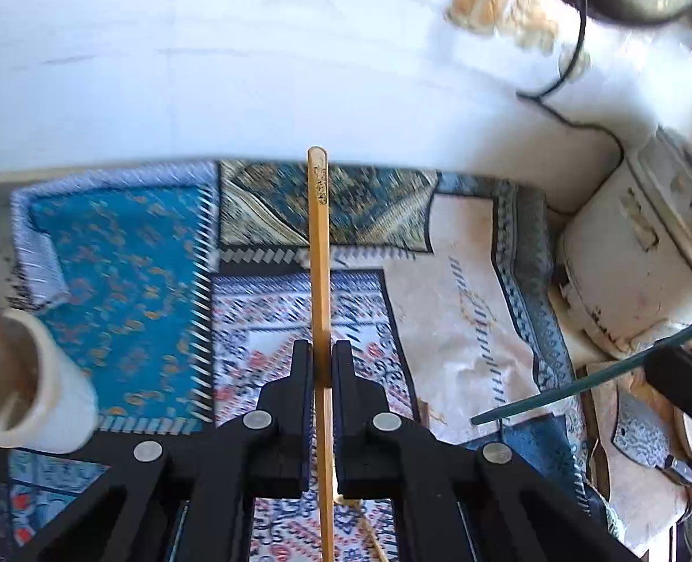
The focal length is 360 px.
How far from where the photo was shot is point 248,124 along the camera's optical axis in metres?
0.29

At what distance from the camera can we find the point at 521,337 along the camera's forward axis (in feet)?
1.25

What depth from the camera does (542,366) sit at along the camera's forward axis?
35.6 centimetres

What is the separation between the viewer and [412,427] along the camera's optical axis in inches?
3.16

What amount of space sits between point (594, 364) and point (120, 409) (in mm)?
525

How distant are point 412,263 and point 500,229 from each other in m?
0.14

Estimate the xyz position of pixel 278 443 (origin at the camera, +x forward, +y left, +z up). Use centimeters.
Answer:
(7.6, 1.5, -3.8)

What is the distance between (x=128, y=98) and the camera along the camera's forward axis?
0.24 meters

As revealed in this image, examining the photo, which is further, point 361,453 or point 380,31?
point 380,31

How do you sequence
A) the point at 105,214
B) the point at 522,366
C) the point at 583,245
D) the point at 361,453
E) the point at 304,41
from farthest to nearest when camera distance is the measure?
the point at 583,245, the point at 522,366, the point at 105,214, the point at 304,41, the point at 361,453

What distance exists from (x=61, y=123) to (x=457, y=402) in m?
0.47

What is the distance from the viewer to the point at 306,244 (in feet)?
1.20

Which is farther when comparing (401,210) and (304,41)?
(401,210)

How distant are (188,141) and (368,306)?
0.779 ft

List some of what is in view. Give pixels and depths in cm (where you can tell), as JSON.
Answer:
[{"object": "white cup", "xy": [34, 386]}, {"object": "wooden chopstick", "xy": [317, 236], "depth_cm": 12.5}]

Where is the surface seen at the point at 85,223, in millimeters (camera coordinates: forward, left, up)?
(298, 274, 58)

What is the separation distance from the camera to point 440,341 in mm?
344

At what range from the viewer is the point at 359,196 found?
38.0 cm
